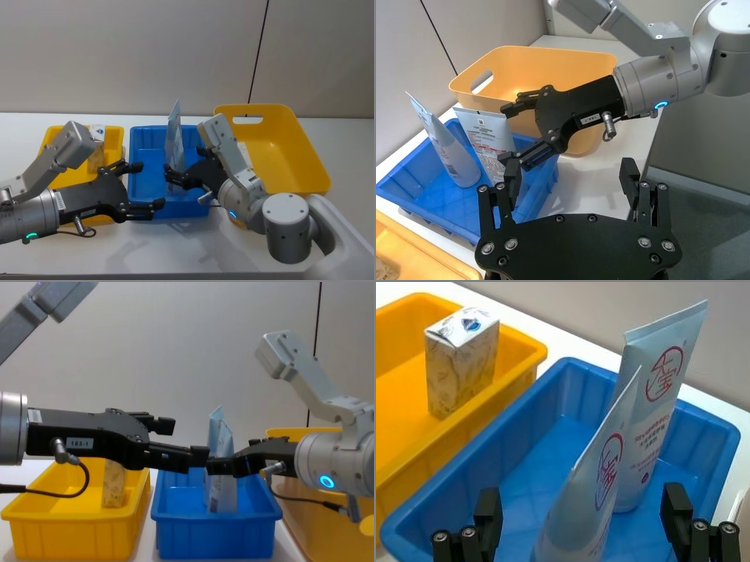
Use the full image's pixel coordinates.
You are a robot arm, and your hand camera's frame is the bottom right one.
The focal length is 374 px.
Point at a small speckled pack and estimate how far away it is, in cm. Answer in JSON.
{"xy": [459, 360], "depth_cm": 30.3}
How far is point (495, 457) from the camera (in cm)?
30.4
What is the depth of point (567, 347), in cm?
50.6
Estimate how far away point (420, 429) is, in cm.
36.0
